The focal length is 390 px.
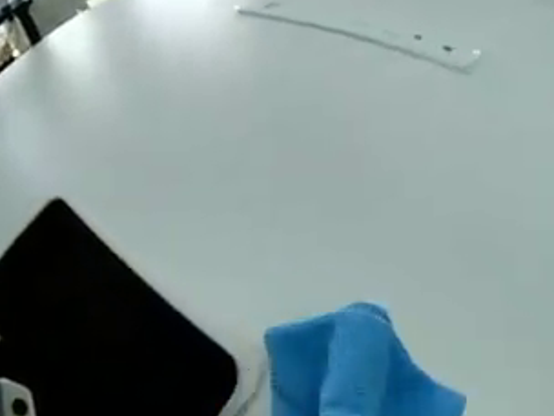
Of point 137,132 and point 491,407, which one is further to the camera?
point 137,132

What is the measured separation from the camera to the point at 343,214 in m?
0.228

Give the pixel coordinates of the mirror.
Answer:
(90, 380)

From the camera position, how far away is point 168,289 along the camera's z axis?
0.215m

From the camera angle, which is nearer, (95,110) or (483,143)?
(483,143)

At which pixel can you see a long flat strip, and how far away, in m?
(358, 31), 0.372 m

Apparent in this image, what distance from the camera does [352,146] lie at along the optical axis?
26.2 cm

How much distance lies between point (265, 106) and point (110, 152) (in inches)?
5.42

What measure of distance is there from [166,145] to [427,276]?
0.218 meters

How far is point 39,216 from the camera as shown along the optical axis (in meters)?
0.277

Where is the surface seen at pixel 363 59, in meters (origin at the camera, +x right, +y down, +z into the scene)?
(0.076, -0.141, 0.335)

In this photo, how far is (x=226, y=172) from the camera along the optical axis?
26.7 cm

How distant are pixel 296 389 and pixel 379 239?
11.3 centimetres

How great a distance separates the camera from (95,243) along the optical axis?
0.799 feet

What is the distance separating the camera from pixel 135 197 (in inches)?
10.59

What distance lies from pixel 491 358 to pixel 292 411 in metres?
0.107

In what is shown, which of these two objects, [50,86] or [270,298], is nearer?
[270,298]

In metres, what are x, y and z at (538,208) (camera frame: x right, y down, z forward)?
(0.166, -0.004, 0.207)

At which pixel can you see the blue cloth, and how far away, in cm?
(354, 376), 11.1 cm

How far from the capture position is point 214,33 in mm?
422
